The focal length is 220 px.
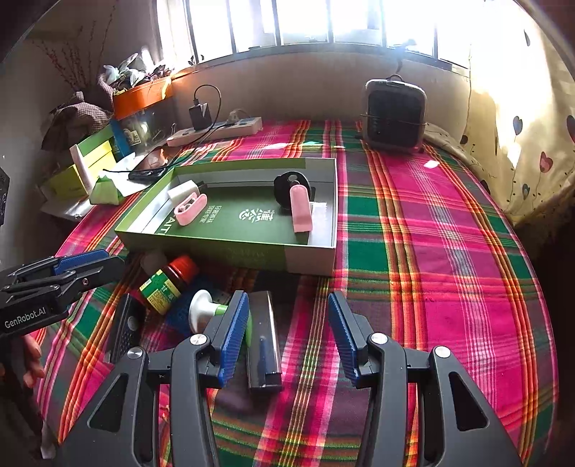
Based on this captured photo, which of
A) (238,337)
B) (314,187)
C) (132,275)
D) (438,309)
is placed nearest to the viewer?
(238,337)

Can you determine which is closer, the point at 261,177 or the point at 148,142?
the point at 261,177

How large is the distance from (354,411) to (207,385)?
9.8 centimetres

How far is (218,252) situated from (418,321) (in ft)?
0.562

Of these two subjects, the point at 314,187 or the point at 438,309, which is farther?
the point at 314,187

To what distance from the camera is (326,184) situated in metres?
0.270

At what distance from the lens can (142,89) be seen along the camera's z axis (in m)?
0.420

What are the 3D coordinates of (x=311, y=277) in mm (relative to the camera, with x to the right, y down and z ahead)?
(21, 30, 179)

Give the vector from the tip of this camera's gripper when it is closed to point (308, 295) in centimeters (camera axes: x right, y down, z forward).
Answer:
(1.7, 0.6, 3.9)

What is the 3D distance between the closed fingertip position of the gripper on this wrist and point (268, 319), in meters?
0.030

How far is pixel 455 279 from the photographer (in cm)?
15.7

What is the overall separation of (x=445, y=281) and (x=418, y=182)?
0.173 meters

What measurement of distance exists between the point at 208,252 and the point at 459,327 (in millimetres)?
222

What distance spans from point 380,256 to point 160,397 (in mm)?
218

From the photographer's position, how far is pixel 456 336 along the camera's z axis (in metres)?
0.122

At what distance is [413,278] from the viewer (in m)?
0.166

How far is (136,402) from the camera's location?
0.041m

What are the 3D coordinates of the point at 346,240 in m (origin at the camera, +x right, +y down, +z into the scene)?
(0.058, -0.001, 0.205)

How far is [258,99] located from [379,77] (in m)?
0.339

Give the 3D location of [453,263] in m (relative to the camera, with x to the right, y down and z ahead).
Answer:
(0.163, 0.021, 0.169)

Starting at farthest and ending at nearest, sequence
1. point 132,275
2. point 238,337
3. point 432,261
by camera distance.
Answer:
point 132,275
point 432,261
point 238,337

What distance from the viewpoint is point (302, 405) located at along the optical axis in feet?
0.361

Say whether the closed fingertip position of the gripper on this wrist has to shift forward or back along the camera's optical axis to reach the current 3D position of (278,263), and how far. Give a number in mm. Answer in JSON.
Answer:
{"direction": "forward", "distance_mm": 47}

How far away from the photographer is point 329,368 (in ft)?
0.416

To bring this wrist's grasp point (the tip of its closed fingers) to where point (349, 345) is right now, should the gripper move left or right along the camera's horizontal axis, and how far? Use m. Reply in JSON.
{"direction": "right", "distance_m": 0.023}

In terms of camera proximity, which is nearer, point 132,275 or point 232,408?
point 232,408

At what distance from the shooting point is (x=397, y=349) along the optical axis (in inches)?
2.65
